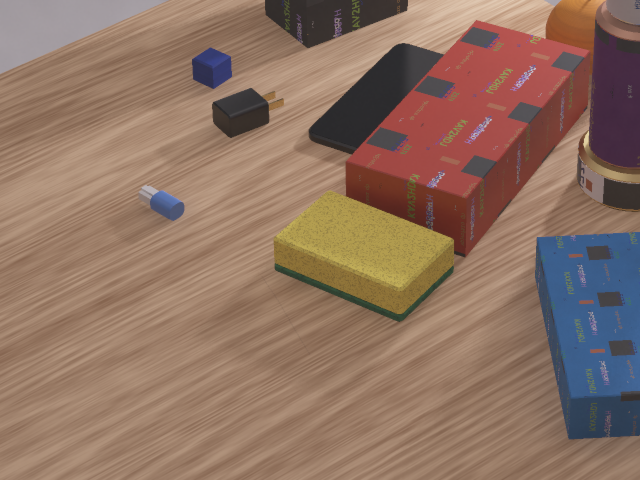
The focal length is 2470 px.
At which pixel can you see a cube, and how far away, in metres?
(212, 68), 2.005 metres

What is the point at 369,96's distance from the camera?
1.992 m

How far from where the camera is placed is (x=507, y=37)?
197.0cm

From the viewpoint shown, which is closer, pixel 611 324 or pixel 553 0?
pixel 611 324

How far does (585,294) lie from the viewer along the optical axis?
5.693ft

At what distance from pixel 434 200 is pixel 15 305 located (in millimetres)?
316

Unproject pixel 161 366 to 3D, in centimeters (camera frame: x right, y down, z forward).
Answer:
(-11.2, 8.9, 174.1)

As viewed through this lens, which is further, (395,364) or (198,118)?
(198,118)

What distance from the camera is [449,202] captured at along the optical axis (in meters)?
1.810

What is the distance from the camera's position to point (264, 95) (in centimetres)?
198.5

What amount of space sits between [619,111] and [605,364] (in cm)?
23.6

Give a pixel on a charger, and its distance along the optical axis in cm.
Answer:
(243, 111), 195.5 cm

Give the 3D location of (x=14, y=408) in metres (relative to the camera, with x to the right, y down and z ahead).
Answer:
(-0.212, 0.117, 1.709)

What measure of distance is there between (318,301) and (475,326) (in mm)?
117

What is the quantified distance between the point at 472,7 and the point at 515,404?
516 mm

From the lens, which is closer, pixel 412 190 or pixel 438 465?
pixel 438 465

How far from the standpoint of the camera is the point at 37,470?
165.8cm

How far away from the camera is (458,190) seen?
1.807 metres

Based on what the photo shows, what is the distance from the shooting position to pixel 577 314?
1.718 meters
